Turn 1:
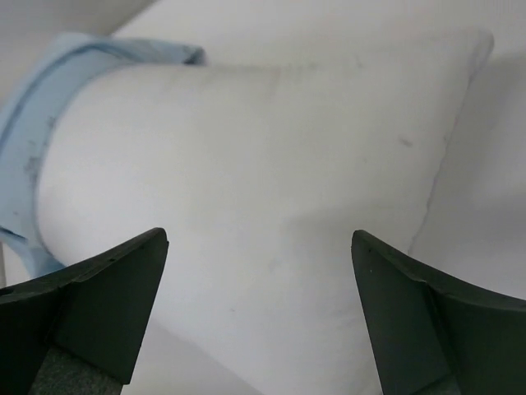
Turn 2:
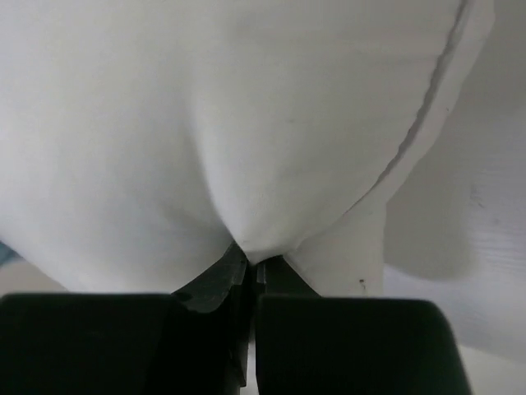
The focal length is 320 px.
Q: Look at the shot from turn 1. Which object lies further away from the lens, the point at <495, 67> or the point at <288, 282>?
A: the point at <495, 67>
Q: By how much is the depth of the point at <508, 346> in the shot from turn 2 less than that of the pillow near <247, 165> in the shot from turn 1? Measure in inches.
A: 2.5 in
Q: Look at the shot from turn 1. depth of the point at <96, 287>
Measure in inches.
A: roughly 3.6 in
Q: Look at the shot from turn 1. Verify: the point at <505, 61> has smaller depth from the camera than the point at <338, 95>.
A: no
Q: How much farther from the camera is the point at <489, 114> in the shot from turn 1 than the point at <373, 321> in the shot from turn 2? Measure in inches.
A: 11.5 in
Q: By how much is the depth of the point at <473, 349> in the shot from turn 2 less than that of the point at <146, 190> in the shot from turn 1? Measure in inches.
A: 3.3 in
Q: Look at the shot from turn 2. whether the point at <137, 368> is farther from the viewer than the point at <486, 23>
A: no
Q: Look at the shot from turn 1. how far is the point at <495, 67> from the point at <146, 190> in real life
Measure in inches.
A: roughly 14.4 in
